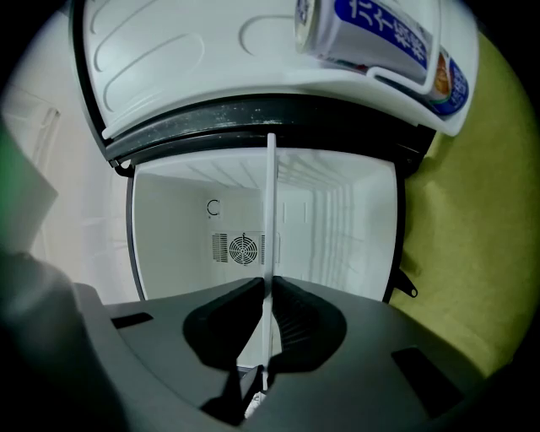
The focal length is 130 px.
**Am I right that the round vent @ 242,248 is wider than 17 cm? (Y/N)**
N

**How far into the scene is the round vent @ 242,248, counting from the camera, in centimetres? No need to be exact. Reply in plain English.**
The round vent @ 242,248 appears at a camera distance of 35 cm.

